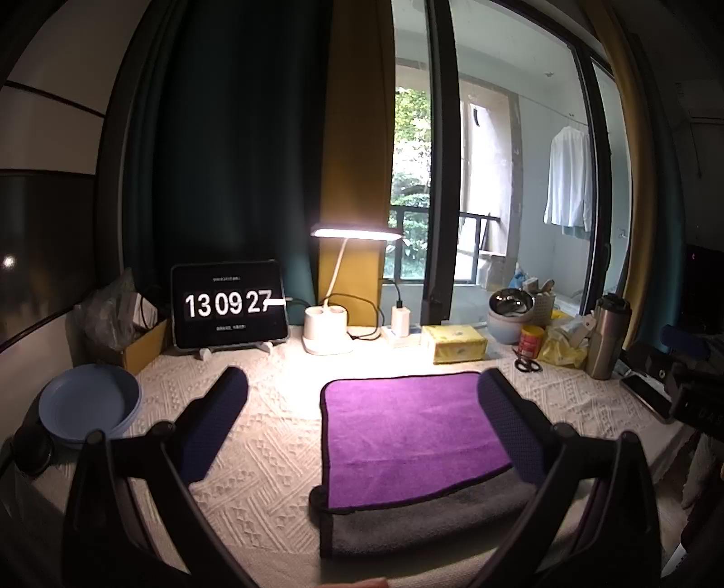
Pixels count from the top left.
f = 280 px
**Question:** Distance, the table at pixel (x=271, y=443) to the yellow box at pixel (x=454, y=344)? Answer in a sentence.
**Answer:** The table at pixel (x=271, y=443) and the yellow box at pixel (x=454, y=344) are 38 centimeters apart.

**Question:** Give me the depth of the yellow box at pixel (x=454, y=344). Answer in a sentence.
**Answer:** The camera depth at the yellow box at pixel (x=454, y=344) is 52 centimeters.

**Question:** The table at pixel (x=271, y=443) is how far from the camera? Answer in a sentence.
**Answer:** The camera is separated from the table at pixel (x=271, y=443) by 30 centimeters.

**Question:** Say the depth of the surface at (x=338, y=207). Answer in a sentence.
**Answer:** Looking through the camera, the surface at (x=338, y=207) is about 55 centimeters away.

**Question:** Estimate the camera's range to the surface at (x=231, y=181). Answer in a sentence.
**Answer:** The surface at (x=231, y=181) appears at a camera distance of 52 centimeters.

